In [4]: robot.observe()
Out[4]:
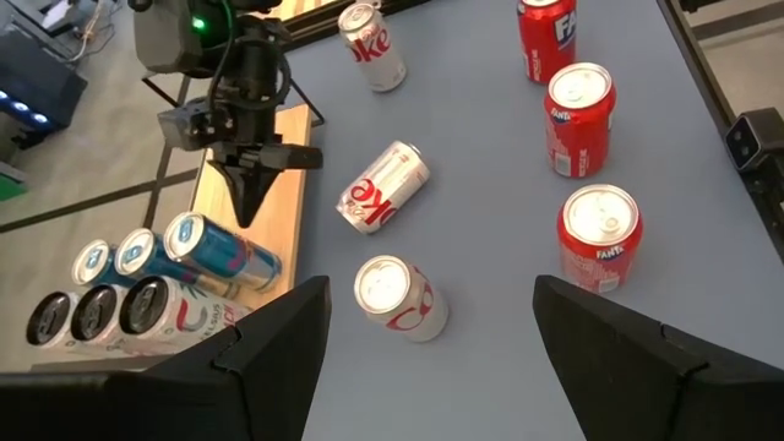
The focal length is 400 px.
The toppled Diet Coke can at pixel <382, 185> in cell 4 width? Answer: approximately 6.4 cm
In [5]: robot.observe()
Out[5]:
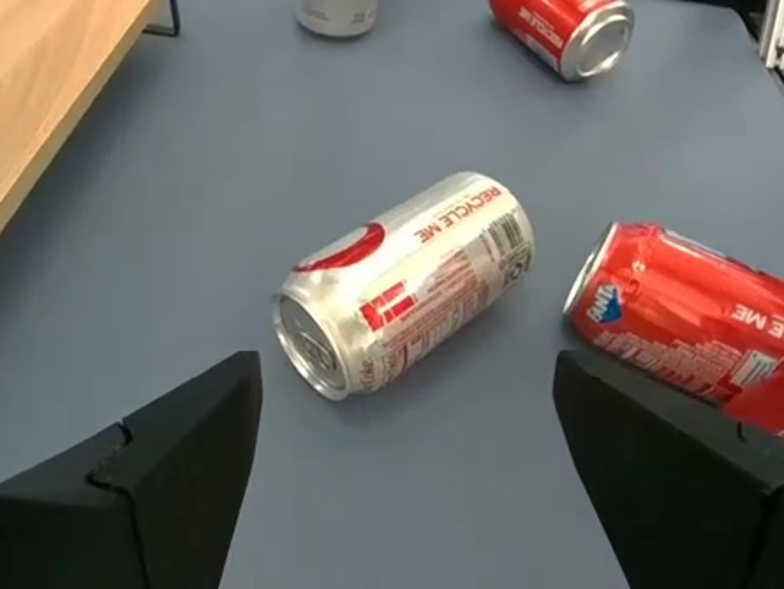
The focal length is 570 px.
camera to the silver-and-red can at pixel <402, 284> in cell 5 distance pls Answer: approximately 23.2 cm
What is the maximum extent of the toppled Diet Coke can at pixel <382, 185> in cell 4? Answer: approximately 12.3 cm
